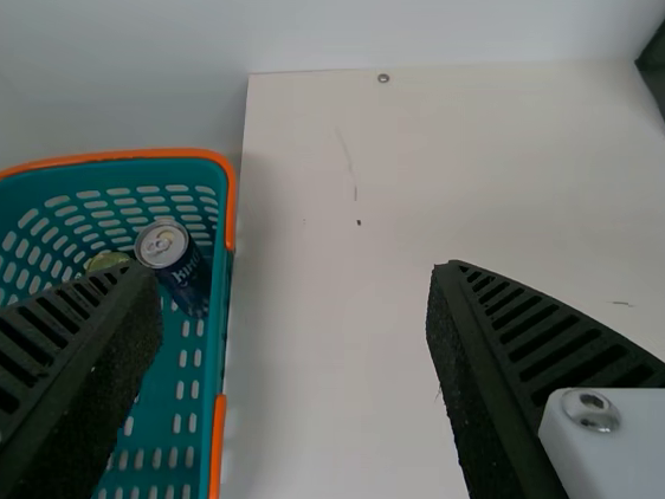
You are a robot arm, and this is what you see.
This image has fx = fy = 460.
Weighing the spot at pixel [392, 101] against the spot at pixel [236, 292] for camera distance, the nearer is the spot at pixel [236, 292].
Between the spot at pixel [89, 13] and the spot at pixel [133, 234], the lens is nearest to the spot at pixel [89, 13].
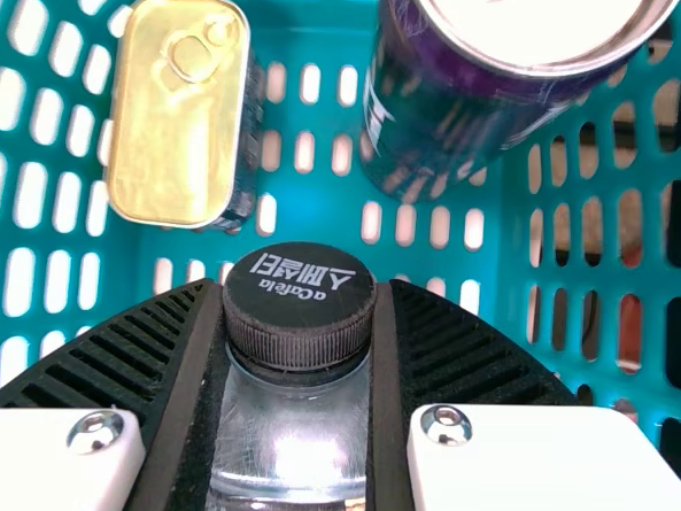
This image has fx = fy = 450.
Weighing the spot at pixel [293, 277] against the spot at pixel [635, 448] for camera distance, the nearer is the spot at pixel [635, 448].
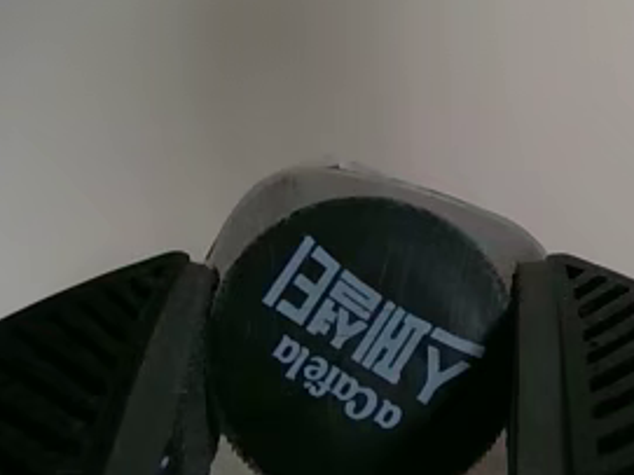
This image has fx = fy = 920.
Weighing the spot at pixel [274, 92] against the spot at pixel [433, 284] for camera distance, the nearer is the spot at pixel [433, 284].
